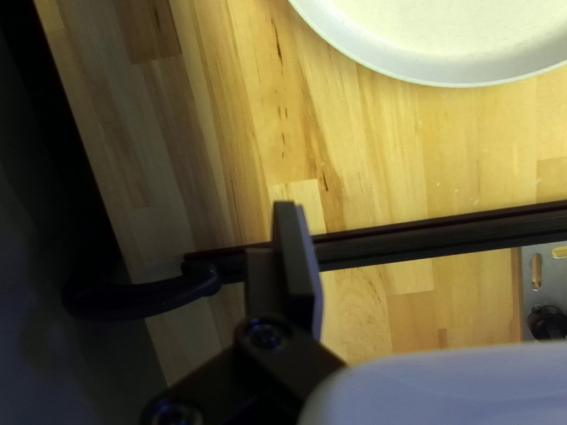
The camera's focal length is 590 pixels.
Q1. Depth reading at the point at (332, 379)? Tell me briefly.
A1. The depth is 7.9 cm.

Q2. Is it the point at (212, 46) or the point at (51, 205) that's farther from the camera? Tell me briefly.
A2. The point at (51, 205) is further.

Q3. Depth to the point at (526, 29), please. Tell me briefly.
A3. About 36.1 cm from the camera.

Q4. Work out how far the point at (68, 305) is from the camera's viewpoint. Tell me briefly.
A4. The depth is 42.3 cm.

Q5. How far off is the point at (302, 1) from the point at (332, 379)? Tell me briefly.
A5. Straight line: 30.3 cm.

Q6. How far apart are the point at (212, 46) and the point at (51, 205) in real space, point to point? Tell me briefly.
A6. Roughly 23.7 cm in a straight line.

